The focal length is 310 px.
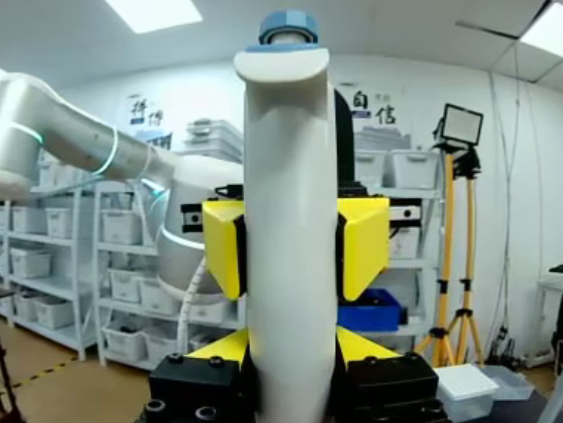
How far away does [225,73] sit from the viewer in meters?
2.537

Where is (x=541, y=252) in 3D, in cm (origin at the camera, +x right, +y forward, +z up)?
(231.9, 205.4, -35.5)

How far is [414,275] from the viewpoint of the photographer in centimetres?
217.3

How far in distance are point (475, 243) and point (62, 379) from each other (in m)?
3.277

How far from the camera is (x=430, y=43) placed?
6.756 ft

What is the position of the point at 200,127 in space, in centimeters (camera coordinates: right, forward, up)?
(-53.7, 195.7, 54.9)

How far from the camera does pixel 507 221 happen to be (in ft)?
6.812

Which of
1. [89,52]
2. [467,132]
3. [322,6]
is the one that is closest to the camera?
[467,132]

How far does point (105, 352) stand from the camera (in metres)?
1.920

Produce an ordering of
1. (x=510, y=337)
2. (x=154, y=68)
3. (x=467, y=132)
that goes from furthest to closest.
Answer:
(x=154, y=68)
(x=510, y=337)
(x=467, y=132)

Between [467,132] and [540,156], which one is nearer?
[467,132]

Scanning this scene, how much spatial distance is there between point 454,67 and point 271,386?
3.033 meters

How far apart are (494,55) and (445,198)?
1.598 metres

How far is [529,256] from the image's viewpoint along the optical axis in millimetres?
2069

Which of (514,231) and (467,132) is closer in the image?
(467,132)

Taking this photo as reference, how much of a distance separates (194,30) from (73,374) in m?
2.766

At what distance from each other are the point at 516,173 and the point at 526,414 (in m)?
2.517

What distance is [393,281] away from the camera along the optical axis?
220.9 cm

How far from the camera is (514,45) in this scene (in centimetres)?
173.7

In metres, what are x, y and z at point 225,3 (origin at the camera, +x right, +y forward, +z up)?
(-0.408, 1.810, 1.451)

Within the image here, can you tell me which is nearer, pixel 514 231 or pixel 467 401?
pixel 467 401

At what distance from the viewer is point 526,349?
1.972 meters

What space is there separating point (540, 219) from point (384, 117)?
67.42 inches
